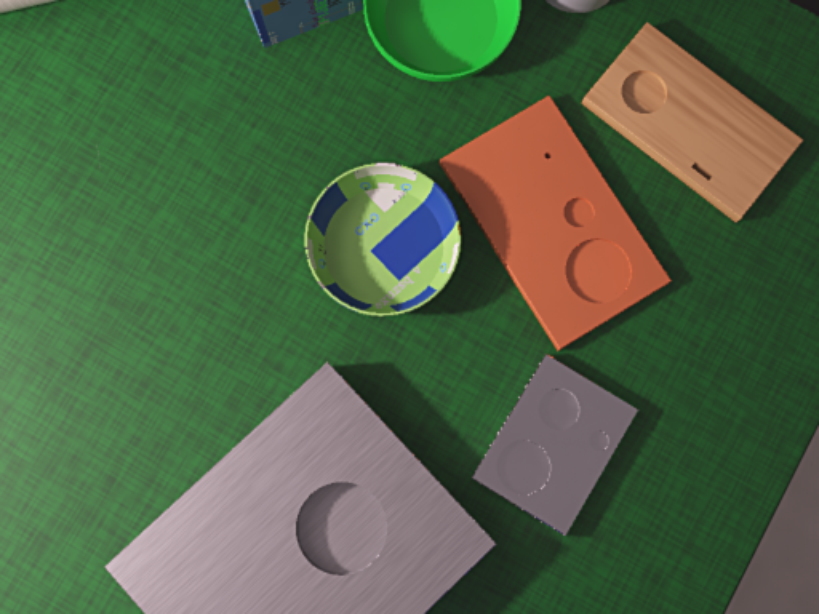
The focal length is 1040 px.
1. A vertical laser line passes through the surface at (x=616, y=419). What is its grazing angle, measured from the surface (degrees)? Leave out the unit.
90
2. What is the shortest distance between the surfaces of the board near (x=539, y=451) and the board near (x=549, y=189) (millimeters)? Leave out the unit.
7
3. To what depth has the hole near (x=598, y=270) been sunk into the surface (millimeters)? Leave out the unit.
4
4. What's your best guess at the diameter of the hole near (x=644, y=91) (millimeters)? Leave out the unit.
30
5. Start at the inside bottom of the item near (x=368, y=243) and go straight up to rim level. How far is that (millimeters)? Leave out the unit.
23
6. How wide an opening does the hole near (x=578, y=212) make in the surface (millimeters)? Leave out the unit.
20
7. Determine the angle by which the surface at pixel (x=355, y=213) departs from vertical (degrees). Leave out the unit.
90
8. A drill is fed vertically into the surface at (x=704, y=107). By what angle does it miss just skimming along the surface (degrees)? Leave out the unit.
90
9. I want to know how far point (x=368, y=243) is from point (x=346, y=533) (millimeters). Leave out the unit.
182
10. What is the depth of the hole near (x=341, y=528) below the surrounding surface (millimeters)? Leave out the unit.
12
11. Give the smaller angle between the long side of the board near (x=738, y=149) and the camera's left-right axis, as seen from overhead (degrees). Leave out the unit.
40
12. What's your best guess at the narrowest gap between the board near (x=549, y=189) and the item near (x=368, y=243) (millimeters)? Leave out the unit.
16
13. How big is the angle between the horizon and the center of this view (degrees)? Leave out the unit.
81
